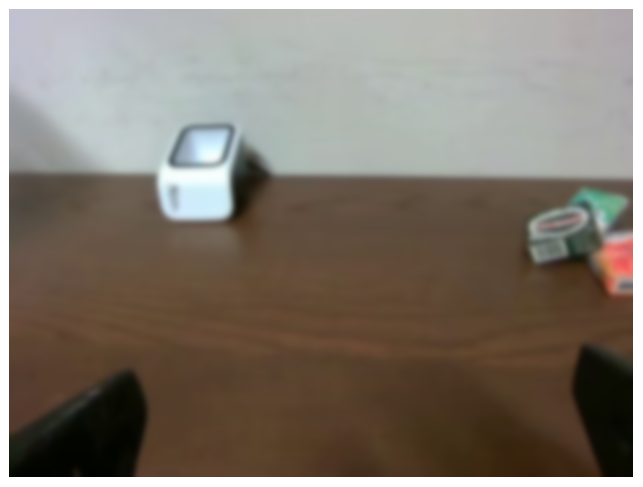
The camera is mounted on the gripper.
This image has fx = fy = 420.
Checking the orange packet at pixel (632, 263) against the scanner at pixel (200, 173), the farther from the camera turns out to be the scanner.
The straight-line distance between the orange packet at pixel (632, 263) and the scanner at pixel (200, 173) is 44.4 cm.
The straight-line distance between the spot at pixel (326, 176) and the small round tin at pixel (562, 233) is 33.5 cm.
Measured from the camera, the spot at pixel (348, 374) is 30.8 cm away.
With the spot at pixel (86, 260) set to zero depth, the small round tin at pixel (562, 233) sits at -8.5 cm.
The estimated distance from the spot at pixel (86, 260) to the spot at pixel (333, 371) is 31.4 cm.
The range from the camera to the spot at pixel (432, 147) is 57.0 cm.
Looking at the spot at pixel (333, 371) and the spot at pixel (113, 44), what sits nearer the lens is the spot at pixel (333, 371).
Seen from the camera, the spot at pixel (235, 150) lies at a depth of 52.1 cm.
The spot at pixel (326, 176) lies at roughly 62.1 cm from the camera.
